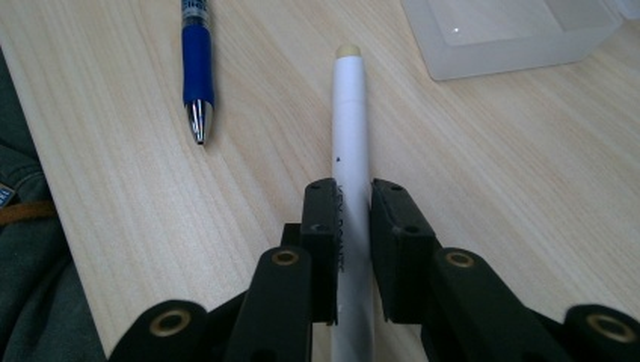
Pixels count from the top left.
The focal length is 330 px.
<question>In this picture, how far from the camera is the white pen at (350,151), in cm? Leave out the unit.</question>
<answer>9.8</answer>
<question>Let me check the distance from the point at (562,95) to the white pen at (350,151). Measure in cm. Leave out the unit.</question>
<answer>10.3</answer>
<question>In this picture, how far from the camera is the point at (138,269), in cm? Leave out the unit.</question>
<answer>10.9</answer>
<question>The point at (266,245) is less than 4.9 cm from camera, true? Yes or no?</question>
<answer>no</answer>
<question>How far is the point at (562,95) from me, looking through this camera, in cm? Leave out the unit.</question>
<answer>13.5</answer>
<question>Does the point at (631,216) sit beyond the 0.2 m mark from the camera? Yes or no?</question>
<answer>no</answer>
